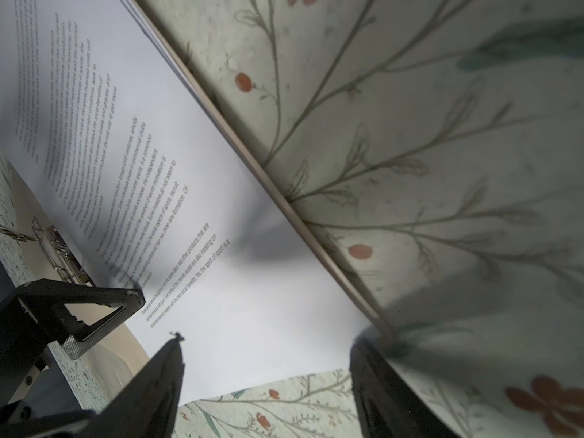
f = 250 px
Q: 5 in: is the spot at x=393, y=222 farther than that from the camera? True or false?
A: false
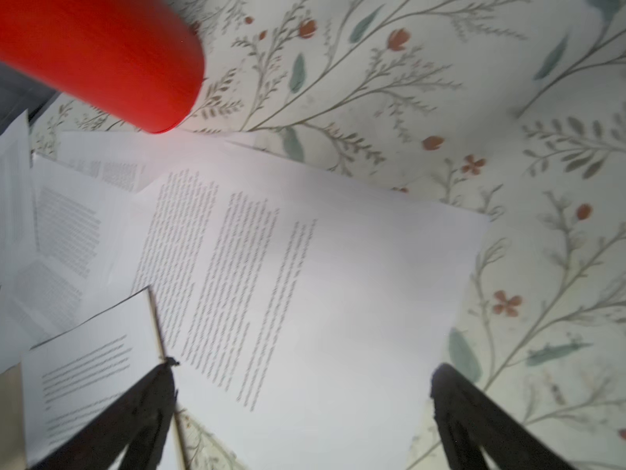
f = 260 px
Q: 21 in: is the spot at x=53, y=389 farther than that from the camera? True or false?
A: false
